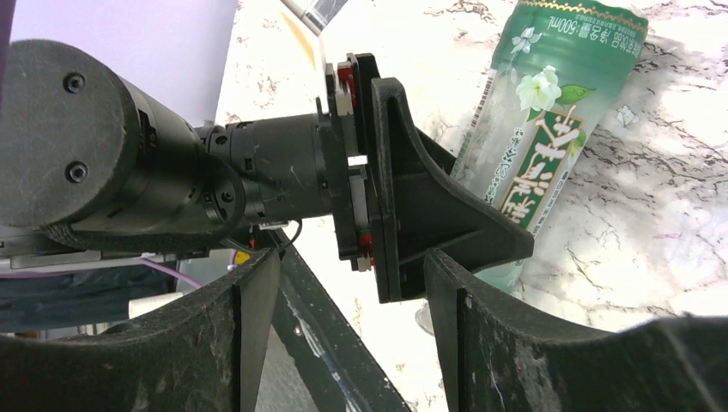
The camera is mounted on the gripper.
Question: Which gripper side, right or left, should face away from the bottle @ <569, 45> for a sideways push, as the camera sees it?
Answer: left

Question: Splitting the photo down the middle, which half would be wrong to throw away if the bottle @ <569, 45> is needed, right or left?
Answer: right

